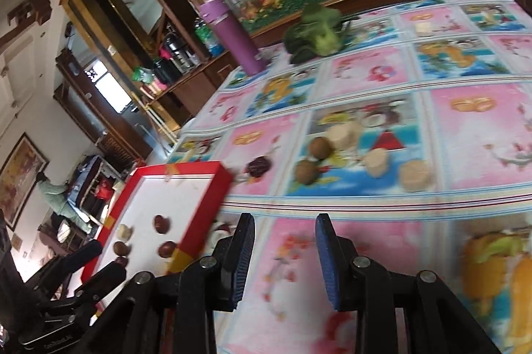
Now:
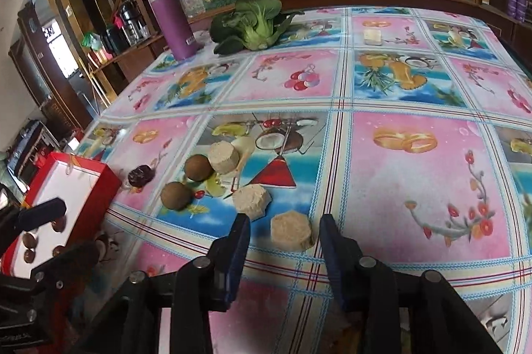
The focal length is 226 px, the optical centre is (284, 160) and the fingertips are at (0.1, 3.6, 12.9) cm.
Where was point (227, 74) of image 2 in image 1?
[311, 78]
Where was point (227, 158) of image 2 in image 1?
[344, 136]
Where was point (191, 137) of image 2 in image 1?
[300, 130]
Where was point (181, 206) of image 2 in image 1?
[309, 181]
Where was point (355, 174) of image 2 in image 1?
[446, 132]
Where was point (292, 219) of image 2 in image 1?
[415, 165]
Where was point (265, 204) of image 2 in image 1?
[389, 162]
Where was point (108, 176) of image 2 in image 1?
[222, 172]
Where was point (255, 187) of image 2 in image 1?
[379, 150]
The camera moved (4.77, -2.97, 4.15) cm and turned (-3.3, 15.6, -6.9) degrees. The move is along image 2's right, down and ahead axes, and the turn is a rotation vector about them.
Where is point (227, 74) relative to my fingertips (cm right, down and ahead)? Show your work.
Match in image 1: (311, 78)
Lens distortion: too large to triangulate
Depth ≈ 30.1 cm
Right of the camera ≈ -8.2 cm
Down from the camera ≈ -12.5 cm
From the fingertips = (right, down, depth) - fingertips = (-8.2, -12.5, 30.1) - (0.1, 3.6, 12.9) = (-8.3, -16.1, 17.2) cm
Would closing now pinch that exact spot? no
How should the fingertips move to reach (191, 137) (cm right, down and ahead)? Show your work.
Match in image 1: (300, 130)
Lens distortion: too large to triangulate
Depth ≈ 21.7 cm
Right of the camera ≈ -9.6 cm
Down from the camera ≈ -2.4 cm
From the fingertips = (right, down, depth) - fingertips = (-9.6, -2.4, 21.7) - (0.1, 3.6, 12.9) = (-9.7, -6.0, 8.8) cm
Would closing now pinch that exact spot? no
